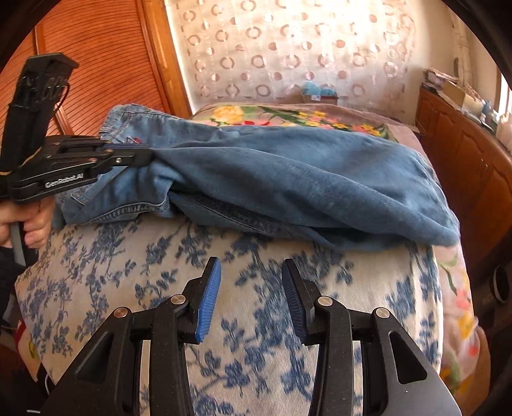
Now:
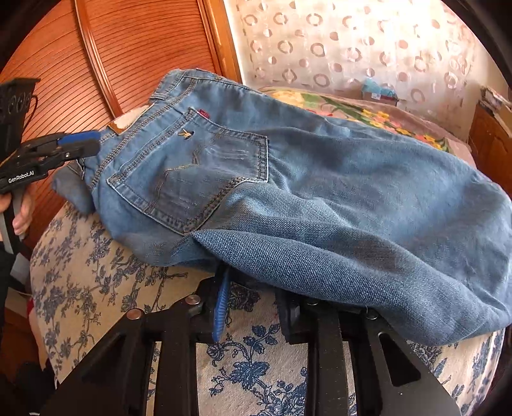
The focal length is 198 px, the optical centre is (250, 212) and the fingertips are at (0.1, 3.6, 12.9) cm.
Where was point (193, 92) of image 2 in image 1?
[130, 124]
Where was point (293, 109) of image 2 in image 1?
[200, 127]
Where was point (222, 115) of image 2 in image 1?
[150, 139]
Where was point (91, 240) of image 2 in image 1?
[63, 246]
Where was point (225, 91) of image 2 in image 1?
[152, 120]
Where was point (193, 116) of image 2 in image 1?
[130, 143]
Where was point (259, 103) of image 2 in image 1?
[175, 126]
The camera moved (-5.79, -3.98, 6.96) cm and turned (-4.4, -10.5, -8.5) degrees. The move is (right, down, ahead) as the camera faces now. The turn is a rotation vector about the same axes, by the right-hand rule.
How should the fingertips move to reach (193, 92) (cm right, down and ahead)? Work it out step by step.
Same point in image 1: (130, 124)
Lens distortion: too large to triangulate
Depth by eye ≈ 25.1 cm
Right of the camera ≈ -8.6 cm
Down from the camera ≈ -18.2 cm
Offset = (right, down, depth) - fingertips = (-8.6, -18.2, 25.1) - (0.1, 3.6, 12.9) = (-8.7, -21.8, 12.2) cm
Between the fingers? no
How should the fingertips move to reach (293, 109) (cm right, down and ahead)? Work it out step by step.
Same point in image 1: (200, 127)
Lens distortion: too large to triangulate
Depth by eye ≈ 20.5 cm
Right of the camera ≈ 5.0 cm
Down from the camera ≈ -12.1 cm
Offset = (right, down, depth) - fingertips = (5.0, -12.1, 20.5) - (0.1, 3.6, 12.9) = (4.9, -15.7, 7.6) cm
Between the fingers? no
